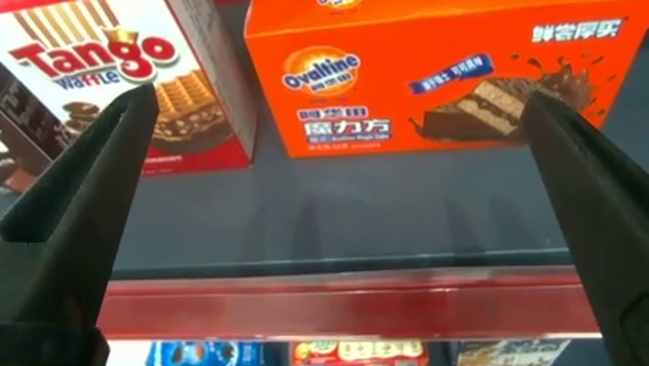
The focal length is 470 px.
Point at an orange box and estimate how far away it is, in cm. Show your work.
Position in the image: (453, 48)
Edge pixels: (258, 78), (647, 32)
Apparent span = √((647 − 258)² + (78 − 32)²) = 392 px
Actual span ≈ 17.1 cm
Distance from the camera = focal length × actual span ÷ apparent span = 470 × 17.1 ÷ 392 = 20.5 cm
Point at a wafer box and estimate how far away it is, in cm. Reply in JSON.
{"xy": [116, 55], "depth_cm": 21.5}
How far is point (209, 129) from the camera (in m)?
0.26
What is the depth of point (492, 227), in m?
0.24
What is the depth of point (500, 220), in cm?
23.9
